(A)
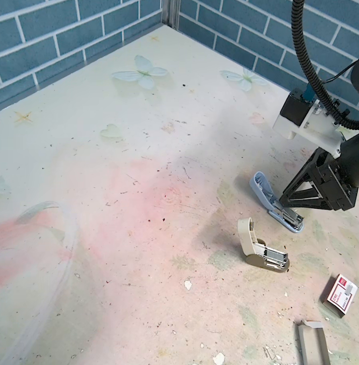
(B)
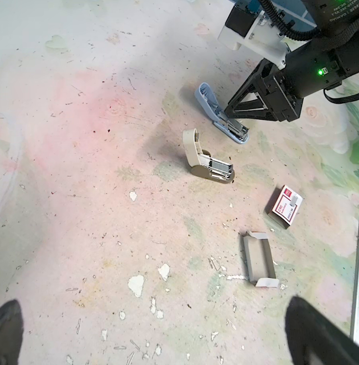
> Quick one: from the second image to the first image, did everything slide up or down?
down
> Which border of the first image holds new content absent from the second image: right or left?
left
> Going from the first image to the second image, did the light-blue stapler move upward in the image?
yes
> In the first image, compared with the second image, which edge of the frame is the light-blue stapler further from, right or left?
left
